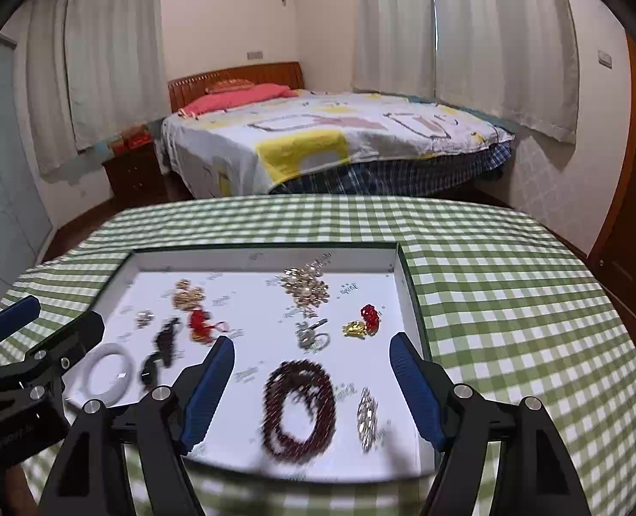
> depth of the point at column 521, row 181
1.182 meters
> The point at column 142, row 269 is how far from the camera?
0.303 meters
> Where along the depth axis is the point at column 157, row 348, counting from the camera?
0.201 meters
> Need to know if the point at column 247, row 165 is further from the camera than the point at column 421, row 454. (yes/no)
Yes
